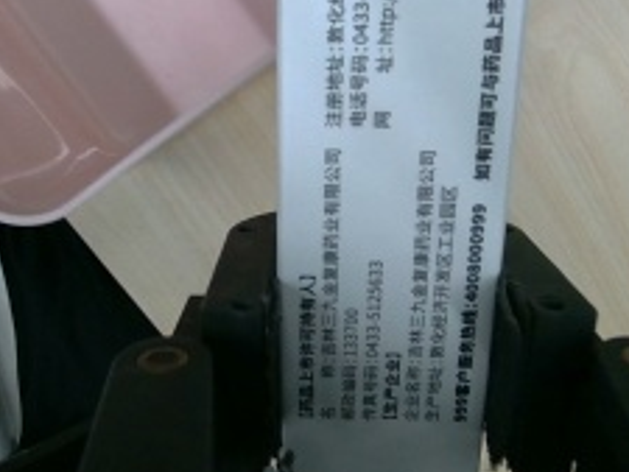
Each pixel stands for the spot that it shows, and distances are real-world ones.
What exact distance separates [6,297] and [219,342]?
36.1 cm

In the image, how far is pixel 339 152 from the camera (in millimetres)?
81

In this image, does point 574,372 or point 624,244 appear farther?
point 624,244

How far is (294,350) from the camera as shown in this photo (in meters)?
0.09

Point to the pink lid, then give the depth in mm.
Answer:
(20, 43), 287 mm

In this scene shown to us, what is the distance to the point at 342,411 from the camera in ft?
0.30

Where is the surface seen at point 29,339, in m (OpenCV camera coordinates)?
(-0.184, 0.067, 0.394)

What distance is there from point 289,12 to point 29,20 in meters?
0.26

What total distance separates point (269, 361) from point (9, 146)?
16.8cm

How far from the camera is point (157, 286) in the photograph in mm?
320

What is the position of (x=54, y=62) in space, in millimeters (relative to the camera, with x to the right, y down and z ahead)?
(-125, -83, 289)

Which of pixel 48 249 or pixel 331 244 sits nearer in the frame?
pixel 331 244

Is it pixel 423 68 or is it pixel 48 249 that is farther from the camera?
pixel 48 249

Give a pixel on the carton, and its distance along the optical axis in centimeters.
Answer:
(395, 210), 8.3 centimeters

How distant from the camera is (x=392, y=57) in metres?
0.08

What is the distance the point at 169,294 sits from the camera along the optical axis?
0.32m

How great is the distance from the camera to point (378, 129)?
8.0 cm

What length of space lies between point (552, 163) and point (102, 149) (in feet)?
0.74

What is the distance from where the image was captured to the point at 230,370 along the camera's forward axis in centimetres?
7.7
